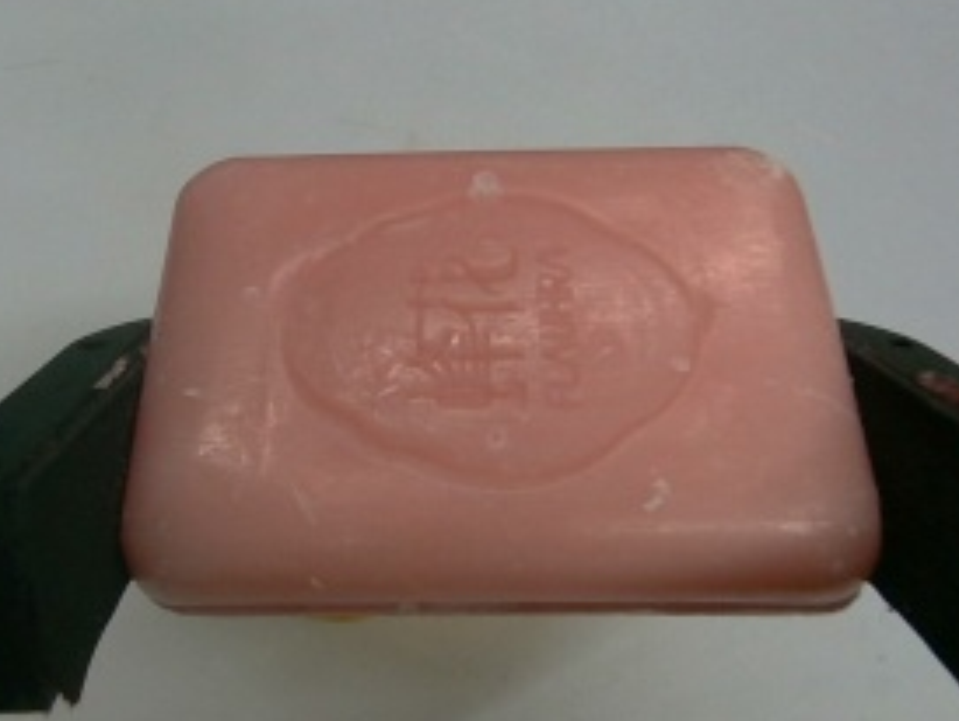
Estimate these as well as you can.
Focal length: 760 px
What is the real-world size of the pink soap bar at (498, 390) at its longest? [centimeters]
7.1 cm
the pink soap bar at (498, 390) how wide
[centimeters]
4.7 cm
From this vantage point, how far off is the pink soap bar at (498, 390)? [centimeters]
7.4 cm
